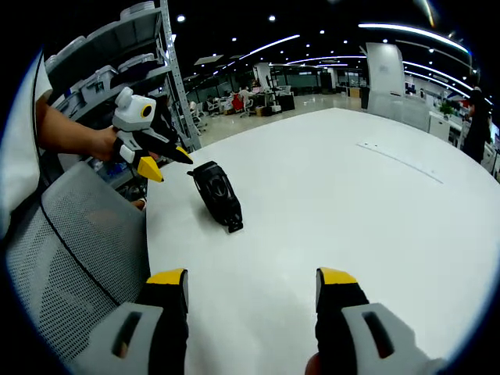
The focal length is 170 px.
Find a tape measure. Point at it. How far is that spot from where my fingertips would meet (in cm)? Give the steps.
Where the fingertips would meet: at (258, 268), depth: about 12.5 cm
Tape measure: at (218, 191), depth: about 23.1 cm
Ahead = object depth - fingertip depth = 23.1 - 12.5 = 10.6 cm
Right of the fingertips: about -5.4 cm
Down from the fingertips: about -6.3 cm
Total distance = sqrt(ahead^2 + right^2 + down^2) = sqrt(10.6^2 + (-5.4)^2 + (-6.3)^2) = 13.5 cm
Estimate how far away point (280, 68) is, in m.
4.85
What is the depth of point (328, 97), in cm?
485.1
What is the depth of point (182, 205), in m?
0.32
